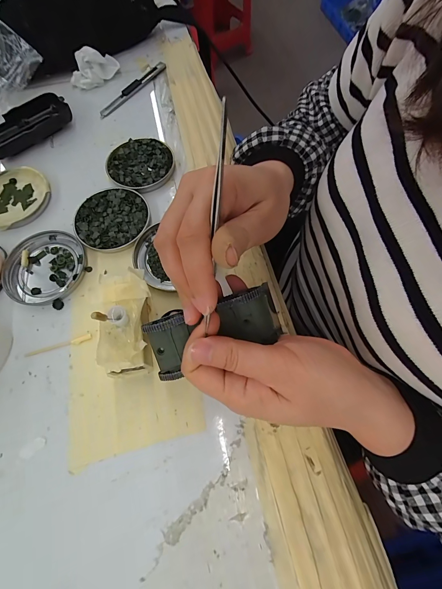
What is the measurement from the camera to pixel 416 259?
0.587 feet

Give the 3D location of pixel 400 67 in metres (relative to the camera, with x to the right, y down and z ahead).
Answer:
(0.124, -0.157, 0.189)

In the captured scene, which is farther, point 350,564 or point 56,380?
point 56,380

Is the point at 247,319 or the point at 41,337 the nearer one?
the point at 247,319

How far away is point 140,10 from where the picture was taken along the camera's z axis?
15.74 inches

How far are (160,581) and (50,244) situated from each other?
0.955 feet

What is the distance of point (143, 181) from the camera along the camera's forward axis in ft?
1.008

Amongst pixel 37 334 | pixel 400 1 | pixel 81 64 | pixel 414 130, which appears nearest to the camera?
pixel 414 130

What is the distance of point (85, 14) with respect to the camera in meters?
0.390

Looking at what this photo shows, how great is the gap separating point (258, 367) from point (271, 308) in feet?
0.194

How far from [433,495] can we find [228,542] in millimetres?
138

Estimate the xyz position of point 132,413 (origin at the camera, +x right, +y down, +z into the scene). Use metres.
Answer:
(-0.073, 0.095, 0.236)

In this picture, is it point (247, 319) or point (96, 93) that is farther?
point (96, 93)

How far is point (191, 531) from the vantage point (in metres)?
0.213

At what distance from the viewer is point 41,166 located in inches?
12.94

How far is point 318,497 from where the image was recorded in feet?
0.713

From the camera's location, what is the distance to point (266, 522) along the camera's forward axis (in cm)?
21.6

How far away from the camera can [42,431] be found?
229mm

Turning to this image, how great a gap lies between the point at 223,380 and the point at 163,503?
109 mm

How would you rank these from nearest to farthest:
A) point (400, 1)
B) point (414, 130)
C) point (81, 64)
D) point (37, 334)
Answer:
point (414, 130) → point (400, 1) → point (37, 334) → point (81, 64)

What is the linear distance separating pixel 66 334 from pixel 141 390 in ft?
0.289

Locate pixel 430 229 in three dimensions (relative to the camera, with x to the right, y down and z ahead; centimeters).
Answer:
(12.5, -4.0, 17.3)

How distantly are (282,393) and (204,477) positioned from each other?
10.7 cm
